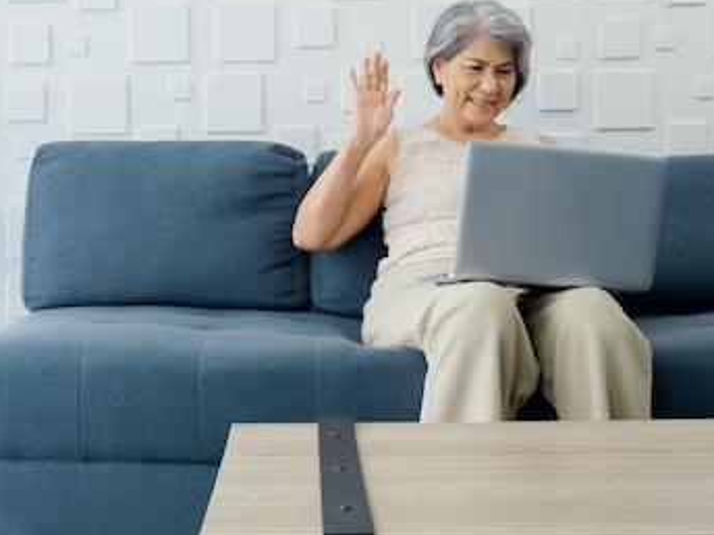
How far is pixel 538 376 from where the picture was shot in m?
2.10

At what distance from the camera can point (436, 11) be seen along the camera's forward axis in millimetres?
3068

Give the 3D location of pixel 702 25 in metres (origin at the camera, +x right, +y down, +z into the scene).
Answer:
(0.93, -0.65, 3.11)

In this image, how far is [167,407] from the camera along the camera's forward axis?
212 centimetres

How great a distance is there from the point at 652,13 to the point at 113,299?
162cm

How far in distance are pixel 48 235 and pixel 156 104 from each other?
0.55m

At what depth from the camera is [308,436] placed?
154 cm

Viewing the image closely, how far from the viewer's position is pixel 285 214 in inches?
109

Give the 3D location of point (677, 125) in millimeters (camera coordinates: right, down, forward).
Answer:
(859, -383, 3119)

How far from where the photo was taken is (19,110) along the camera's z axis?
302 cm

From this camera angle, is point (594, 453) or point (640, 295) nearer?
point (594, 453)

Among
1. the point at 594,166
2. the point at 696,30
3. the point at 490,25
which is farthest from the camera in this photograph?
the point at 696,30

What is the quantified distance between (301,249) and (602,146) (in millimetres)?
911

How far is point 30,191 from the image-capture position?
2.74 m

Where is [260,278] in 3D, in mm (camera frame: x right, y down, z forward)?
(-229, 27, 2701)

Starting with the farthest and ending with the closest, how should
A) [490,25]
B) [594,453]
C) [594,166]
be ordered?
[490,25] > [594,166] > [594,453]

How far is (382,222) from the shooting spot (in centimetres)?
265

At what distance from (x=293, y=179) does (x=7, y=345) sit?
2.99ft

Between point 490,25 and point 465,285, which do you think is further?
point 490,25

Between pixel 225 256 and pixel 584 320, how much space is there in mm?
986

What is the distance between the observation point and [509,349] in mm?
1988

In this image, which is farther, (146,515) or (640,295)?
(640,295)

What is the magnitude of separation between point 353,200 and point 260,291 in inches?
13.1
